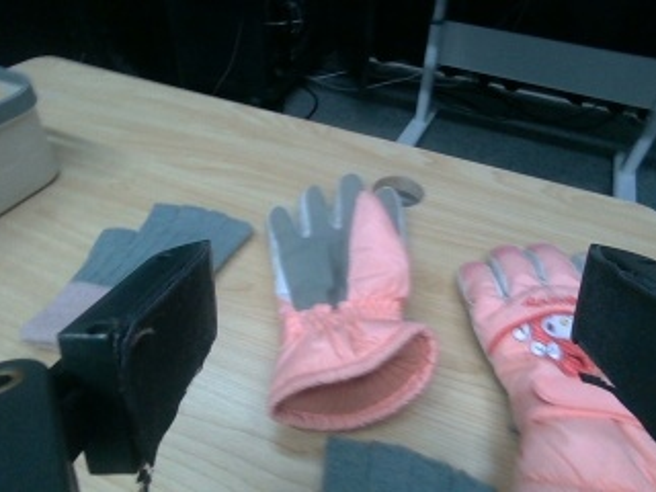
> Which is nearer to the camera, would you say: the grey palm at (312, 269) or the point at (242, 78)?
grey palm at (312, 269)
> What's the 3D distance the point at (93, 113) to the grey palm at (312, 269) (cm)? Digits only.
37.6
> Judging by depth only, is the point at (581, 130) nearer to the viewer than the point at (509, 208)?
No
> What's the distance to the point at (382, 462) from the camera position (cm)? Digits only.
24.0
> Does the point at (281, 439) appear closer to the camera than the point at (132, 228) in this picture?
Yes
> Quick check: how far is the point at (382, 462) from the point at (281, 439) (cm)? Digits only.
5.9
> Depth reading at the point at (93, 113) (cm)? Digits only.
52.3
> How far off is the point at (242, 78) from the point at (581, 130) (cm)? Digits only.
132.6
